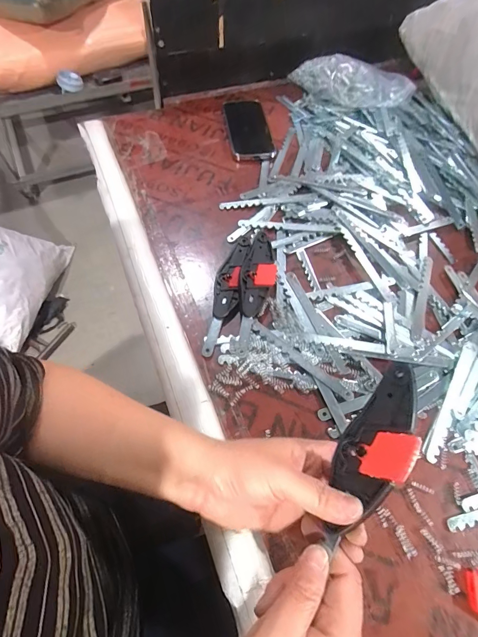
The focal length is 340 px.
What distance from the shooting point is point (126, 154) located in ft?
1.807

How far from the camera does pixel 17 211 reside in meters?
1.428

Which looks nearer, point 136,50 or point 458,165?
point 458,165

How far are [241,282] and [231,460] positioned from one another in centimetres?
22.8

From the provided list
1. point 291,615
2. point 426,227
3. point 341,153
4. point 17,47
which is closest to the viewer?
point 291,615

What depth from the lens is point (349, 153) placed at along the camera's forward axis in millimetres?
567

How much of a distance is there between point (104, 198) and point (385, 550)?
550mm

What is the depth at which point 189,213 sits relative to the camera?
50.2cm

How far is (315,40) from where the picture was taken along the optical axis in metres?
0.642

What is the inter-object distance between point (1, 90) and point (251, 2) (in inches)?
43.60

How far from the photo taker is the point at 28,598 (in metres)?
0.185

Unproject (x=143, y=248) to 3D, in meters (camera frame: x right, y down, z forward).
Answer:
(-0.130, -0.095, 0.463)

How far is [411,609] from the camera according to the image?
29.9 centimetres

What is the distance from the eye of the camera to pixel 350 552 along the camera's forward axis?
22.8 centimetres

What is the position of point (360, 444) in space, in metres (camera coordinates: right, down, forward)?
(0.087, 0.091, 0.244)

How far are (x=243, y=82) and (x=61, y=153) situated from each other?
1.180 metres

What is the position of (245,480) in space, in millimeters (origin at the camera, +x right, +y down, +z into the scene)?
(4, 113, 237)

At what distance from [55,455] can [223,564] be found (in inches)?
6.97

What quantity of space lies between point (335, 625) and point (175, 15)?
0.747 meters

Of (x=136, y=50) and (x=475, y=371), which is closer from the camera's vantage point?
(x=475, y=371)

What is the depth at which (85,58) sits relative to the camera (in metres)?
1.203

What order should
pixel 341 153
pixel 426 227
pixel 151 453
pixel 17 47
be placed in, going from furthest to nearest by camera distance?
pixel 17 47 → pixel 341 153 → pixel 426 227 → pixel 151 453

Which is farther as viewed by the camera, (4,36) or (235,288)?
(4,36)
